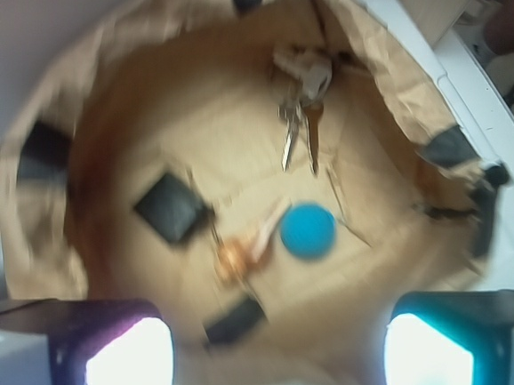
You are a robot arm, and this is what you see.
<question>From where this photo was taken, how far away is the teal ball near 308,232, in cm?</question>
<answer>I'd estimate 21.1 cm.</answer>
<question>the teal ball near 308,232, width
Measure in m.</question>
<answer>About 0.040 m across.</answer>
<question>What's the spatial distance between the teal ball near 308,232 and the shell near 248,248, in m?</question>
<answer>About 0.048 m.</answer>
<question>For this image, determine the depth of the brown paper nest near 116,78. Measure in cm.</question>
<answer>Maybe 18.5 cm.</answer>
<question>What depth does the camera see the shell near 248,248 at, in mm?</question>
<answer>It's about 226 mm away.</answer>
